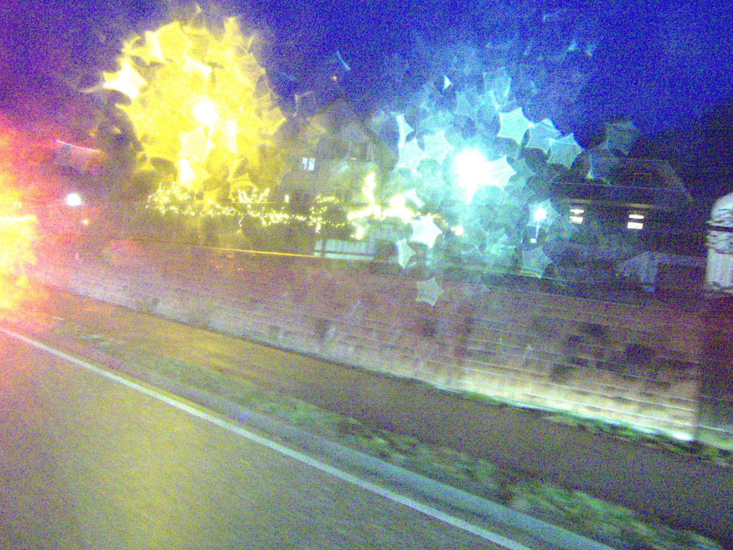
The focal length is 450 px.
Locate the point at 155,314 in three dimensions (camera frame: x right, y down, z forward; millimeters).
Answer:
(-4980, 900, 10652)

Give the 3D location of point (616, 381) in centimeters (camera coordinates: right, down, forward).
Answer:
(347, 142, 621)

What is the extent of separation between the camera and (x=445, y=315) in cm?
690

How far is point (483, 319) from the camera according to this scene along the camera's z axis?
664 cm

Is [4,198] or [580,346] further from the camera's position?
[4,198]

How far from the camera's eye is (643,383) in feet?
20.2

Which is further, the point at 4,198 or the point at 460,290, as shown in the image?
the point at 4,198

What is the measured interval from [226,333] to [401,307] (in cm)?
408

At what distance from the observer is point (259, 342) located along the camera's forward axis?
878 cm

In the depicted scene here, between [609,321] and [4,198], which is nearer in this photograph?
[609,321]

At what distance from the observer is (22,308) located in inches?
344

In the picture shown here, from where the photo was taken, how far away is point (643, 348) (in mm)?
6169

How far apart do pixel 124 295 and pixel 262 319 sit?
4.93m

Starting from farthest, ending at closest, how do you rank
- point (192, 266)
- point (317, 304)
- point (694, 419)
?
point (192, 266)
point (317, 304)
point (694, 419)

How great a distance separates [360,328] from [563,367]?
319 cm

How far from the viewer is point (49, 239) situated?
14401 mm

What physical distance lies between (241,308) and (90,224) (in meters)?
6.96

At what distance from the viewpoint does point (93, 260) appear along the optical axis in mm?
12579

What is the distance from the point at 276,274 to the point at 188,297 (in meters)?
2.60

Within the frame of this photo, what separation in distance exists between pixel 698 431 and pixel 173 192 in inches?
951

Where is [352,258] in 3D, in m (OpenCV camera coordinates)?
(-0.63, -0.69, 19.52)

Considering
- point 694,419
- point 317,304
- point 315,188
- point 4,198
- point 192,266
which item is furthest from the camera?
point 4,198

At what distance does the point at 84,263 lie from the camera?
1283 cm
